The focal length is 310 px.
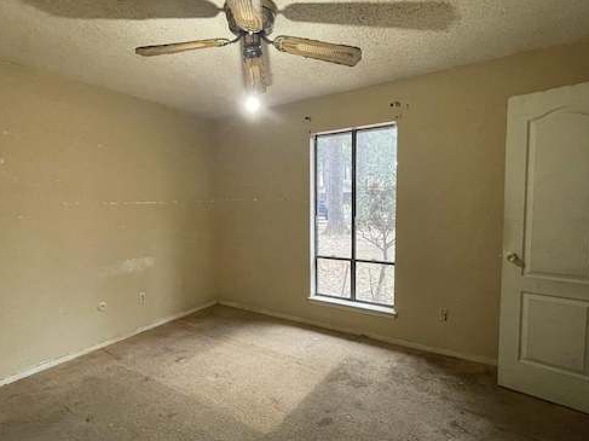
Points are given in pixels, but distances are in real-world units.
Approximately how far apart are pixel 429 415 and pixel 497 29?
8.41 ft

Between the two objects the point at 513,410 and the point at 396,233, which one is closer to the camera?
the point at 513,410

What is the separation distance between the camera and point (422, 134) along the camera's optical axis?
112 inches

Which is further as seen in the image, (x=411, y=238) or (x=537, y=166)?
(x=411, y=238)

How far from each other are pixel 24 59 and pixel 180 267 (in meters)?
2.41

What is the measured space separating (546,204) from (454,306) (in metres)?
1.11

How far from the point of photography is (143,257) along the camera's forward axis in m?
3.40

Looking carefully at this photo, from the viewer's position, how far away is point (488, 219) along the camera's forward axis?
2575 millimetres

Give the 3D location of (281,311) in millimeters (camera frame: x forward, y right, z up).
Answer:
(3772, -166, -1122)

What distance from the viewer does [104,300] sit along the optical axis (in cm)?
304

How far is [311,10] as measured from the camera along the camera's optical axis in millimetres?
1853

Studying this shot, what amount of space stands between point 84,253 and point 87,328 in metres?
0.72

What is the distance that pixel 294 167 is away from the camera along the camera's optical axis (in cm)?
356

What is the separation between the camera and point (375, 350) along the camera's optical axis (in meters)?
2.88

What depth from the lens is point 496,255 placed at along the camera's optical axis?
254 cm

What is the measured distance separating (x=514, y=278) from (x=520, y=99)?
4.09ft

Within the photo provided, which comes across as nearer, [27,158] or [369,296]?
[27,158]

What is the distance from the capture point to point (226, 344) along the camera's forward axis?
3027 millimetres

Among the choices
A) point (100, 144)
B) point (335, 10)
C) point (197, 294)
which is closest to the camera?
point (335, 10)

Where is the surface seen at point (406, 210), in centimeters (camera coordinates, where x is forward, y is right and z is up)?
(293, 106, 9)

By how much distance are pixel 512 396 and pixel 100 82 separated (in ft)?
14.0

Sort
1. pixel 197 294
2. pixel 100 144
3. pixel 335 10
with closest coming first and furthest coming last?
pixel 335 10 → pixel 100 144 → pixel 197 294

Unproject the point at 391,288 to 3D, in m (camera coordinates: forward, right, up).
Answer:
(3.19, 1.00, -0.71)
